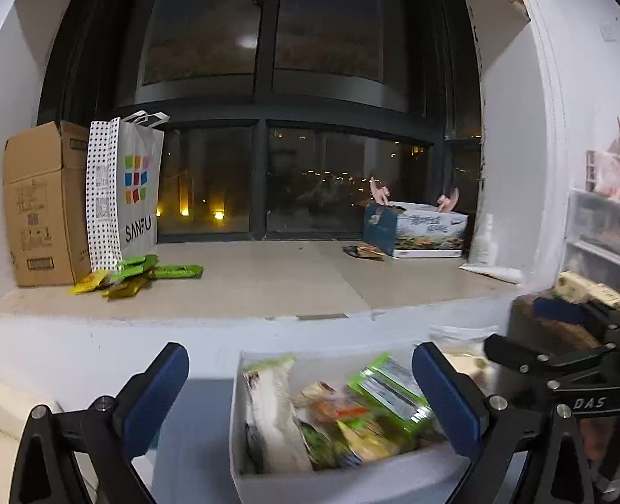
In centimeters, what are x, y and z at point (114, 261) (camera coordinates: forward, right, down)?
(55.9, -49.3, 1.9)

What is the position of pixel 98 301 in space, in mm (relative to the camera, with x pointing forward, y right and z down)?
(410, -416, 92)

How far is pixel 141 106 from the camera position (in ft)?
2.32

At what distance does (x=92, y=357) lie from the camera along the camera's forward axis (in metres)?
0.37

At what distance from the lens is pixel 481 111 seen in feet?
2.50

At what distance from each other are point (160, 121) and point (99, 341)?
583 mm

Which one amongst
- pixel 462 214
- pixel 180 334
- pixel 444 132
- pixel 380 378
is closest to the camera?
pixel 380 378

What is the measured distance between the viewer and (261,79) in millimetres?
773

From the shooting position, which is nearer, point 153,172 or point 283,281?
point 283,281

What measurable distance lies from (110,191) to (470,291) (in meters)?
0.91

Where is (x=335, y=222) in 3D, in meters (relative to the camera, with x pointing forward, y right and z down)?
(0.994, 0.093, -0.106)

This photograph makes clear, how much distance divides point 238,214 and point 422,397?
806mm

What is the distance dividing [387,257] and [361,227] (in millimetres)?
251

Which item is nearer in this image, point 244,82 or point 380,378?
point 380,378

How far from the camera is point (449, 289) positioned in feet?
1.91

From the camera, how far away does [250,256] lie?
741mm

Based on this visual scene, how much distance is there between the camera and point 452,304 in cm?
52.0

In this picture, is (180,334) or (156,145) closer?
(180,334)

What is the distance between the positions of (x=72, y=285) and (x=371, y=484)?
0.69 metres

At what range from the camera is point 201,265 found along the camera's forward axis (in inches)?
25.76

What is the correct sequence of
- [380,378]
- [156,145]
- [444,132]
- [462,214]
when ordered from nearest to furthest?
[380,378] → [156,145] → [462,214] → [444,132]

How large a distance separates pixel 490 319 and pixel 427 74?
3.355 ft

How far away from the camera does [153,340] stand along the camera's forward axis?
391 mm
